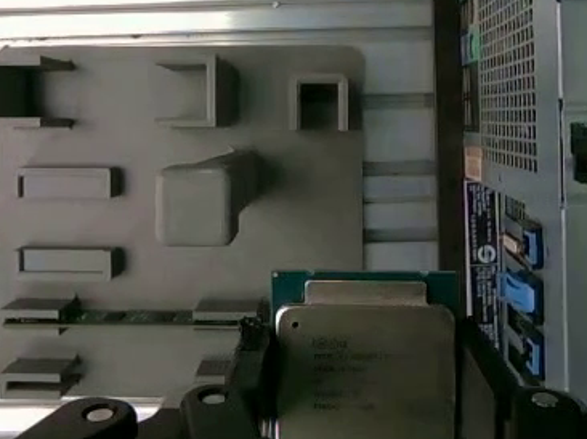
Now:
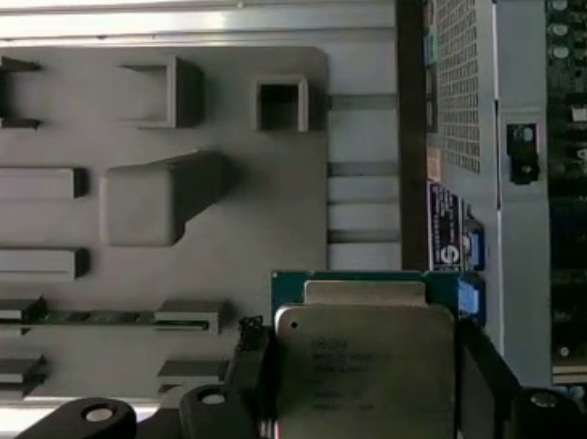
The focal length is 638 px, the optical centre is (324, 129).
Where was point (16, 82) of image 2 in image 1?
[50, 82]
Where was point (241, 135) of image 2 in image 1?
[277, 134]
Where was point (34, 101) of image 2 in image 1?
[68, 101]
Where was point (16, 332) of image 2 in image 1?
[54, 332]
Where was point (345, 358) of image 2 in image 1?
moved
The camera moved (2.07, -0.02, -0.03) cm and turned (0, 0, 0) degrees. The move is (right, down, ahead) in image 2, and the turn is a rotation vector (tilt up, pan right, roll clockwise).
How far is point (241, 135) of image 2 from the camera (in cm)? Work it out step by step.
Same point in image 1: (277, 134)
Lens distortion: small
Corrected for the turn = (277, 134) rotated by (0, 0, 0) degrees = (277, 134)
Disparity in x = 277 - 241 = 36 px
Pixels from centre = 277 - 324 = -47 px
Depth = (focal length * move right - pixels from centre * move ahead) / disparity = (638 * 2.07 - (-47) * (-0.03)) / 36 = (1320.66 - 1.41) / 36 = 1319.25 / 36 = 36.6 cm
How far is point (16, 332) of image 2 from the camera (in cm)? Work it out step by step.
Same point in image 1: (54, 332)
Lens distortion: small
Corrected for the turn = (54, 332) rotated by (0, 0, 0) degrees = (54, 332)
Disparity in x = 54 - 16 = 38 px
Pixels from centre = 54 - 324 = -270 px
Depth = (focal length * move right - pixels from centre * move ahead) / disparity = (638 * 2.07 - (-270) * (-0.03)) / 38 = (1320.66 - 8.1) / 38 = 1312.56 / 38 = 34.5 cm
